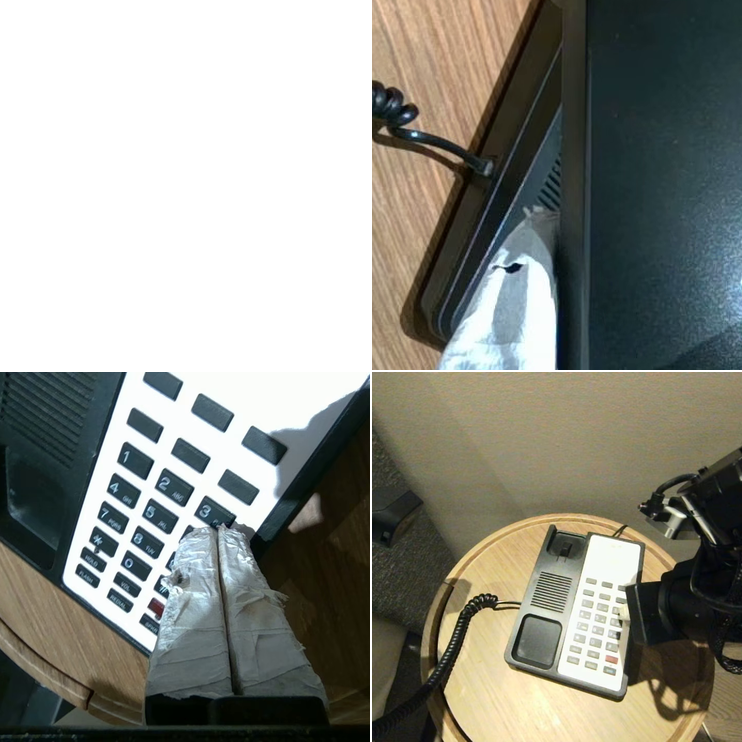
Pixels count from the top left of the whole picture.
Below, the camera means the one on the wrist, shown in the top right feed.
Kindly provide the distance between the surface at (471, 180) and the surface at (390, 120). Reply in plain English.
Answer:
Going straight from the surface at (471, 180) to the surface at (390, 120) covers 0.054 m.
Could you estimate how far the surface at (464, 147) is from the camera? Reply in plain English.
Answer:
The range from the camera to the surface at (464, 147) is 0.329 m.
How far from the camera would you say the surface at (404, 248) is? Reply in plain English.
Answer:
From the viewpoint of this photo, the surface at (404, 248) is 0.320 m away.
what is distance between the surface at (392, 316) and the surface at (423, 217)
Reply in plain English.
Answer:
The distance from the surface at (392, 316) to the surface at (423, 217) is 0.048 m.
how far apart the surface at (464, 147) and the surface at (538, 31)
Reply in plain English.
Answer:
A string stretched from the surface at (464, 147) to the surface at (538, 31) would measure 0.085 m.
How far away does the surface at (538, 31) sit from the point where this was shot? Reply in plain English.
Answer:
As far as I can tell, the surface at (538, 31) is 0.376 m from the camera.
